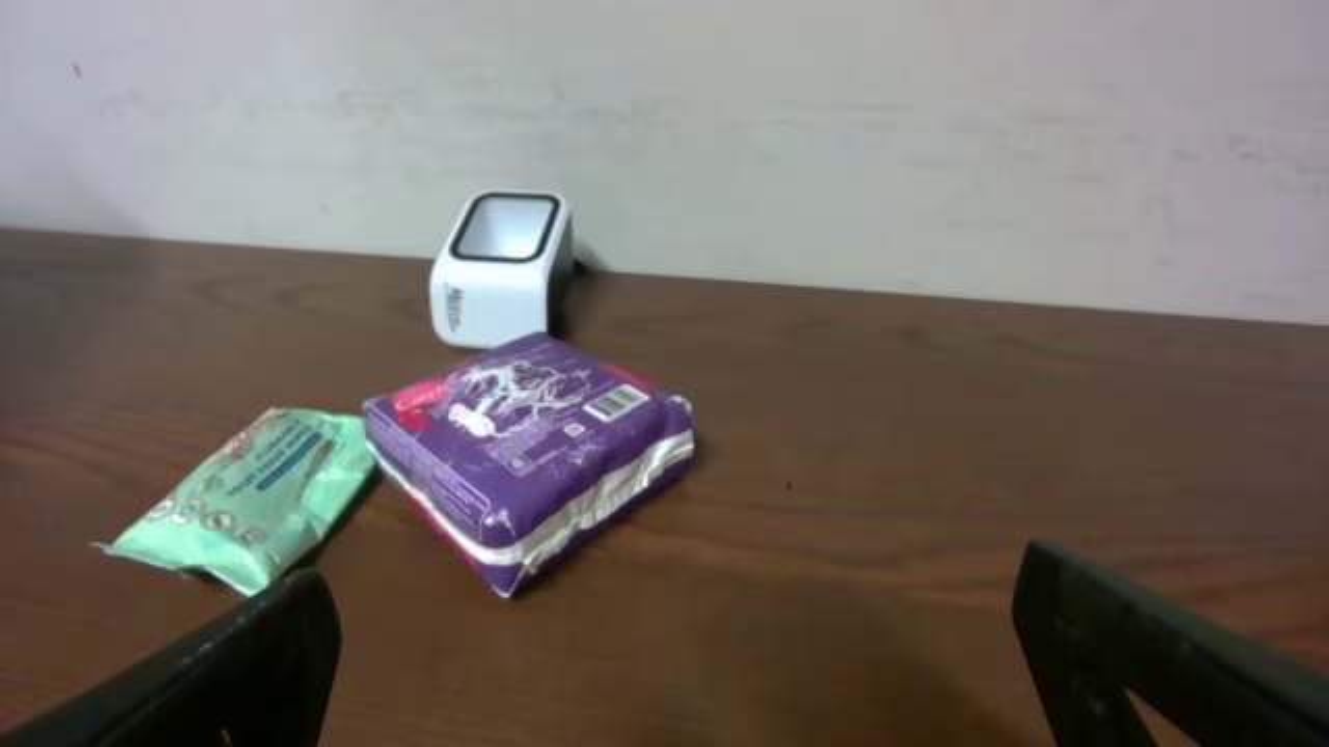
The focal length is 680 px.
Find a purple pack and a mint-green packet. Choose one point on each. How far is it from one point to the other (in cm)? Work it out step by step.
Purple pack: pixel (528, 443), depth ≈ 30.9 cm
Mint-green packet: pixel (256, 505), depth ≈ 31.4 cm
Gap across the image ≈ 13.2 cm
Depth gap = 31.4 - 30.9 = 0.5 cm
Straight-line distance = sqrt(gap across the image^2 + depth gap^2) = sqrt(13.2^2 + 0.5^2) = 13.2 cm
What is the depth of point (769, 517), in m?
0.35
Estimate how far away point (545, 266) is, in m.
0.47
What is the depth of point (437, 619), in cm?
29.4
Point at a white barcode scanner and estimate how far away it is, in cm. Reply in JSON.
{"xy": [501, 272], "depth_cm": 46.9}
